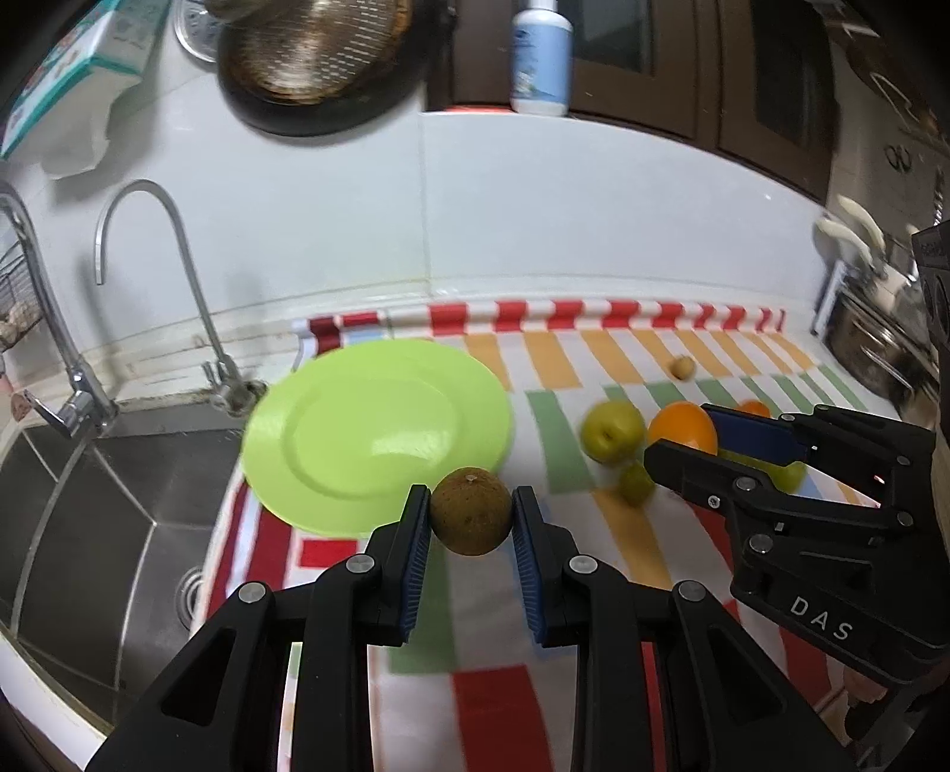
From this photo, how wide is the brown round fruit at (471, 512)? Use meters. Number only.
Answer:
0.026
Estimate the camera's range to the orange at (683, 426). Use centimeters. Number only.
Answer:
13.6
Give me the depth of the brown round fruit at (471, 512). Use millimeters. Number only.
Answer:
106
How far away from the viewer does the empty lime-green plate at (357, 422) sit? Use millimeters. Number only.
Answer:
299
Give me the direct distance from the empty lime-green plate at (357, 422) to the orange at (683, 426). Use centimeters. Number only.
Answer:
24.8
